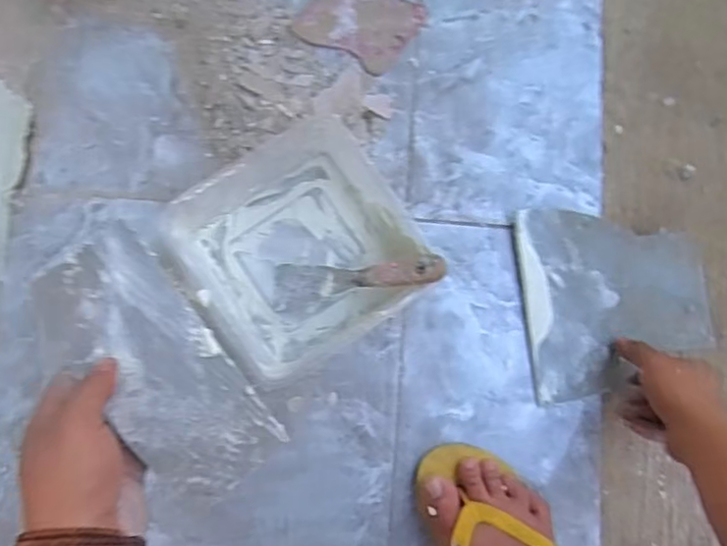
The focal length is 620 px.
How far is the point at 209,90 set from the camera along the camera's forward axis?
24.87 inches

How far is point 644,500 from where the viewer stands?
644 millimetres

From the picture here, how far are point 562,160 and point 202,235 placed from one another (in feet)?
1.239

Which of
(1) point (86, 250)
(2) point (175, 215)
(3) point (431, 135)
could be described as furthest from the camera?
(3) point (431, 135)

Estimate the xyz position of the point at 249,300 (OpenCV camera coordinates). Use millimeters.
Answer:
(-113, 27, 610)

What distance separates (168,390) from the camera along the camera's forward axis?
0.412 metres

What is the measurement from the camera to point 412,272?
0.546 m

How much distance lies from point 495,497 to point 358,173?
1.099ft

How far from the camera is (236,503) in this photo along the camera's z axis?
57.6cm

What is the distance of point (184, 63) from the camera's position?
0.646 meters

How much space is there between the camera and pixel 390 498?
0.589m

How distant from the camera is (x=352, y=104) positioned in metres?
0.637

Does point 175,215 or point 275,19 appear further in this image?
point 275,19

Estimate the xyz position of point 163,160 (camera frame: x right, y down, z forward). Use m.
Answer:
(-0.205, -0.116, 0.634)

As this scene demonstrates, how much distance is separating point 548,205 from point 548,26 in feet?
0.673

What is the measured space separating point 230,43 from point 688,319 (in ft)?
1.784

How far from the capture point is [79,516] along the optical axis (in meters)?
0.332

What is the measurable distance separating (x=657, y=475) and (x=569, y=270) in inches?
9.39

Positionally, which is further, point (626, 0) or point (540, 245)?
point (626, 0)

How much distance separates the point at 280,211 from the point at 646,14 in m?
0.470

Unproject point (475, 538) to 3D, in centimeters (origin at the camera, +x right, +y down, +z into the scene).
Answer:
(9.7, 23.0, 53.4)

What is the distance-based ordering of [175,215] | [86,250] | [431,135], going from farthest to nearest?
[431,135], [175,215], [86,250]

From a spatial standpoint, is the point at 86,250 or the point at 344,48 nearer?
the point at 86,250
